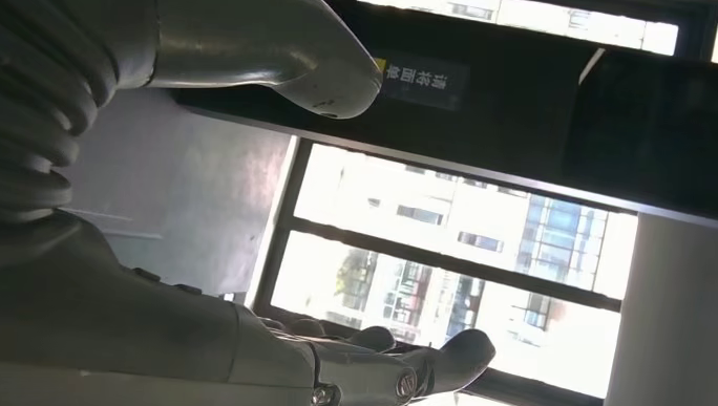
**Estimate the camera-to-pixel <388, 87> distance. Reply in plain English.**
About 0.41 metres from the camera.

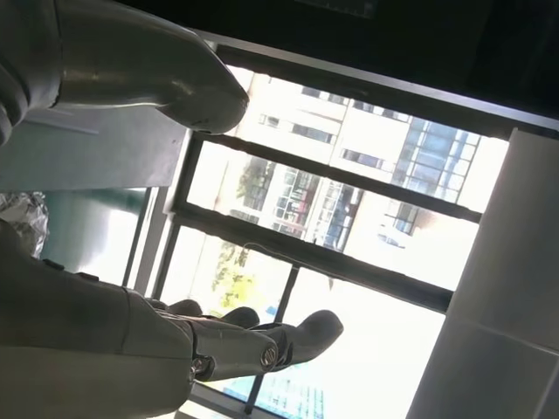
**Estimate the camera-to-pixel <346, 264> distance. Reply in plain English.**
About 1.77 metres from the camera.

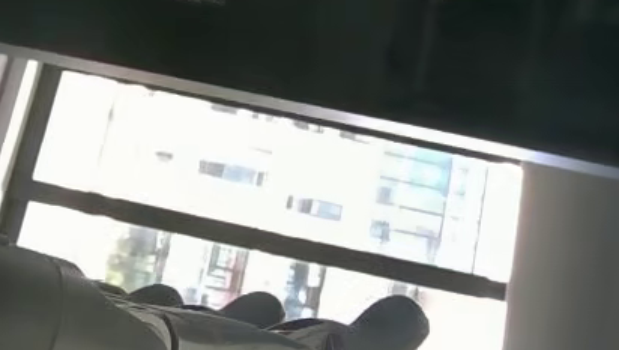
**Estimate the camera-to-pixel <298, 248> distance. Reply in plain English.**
About 1.76 metres from the camera.

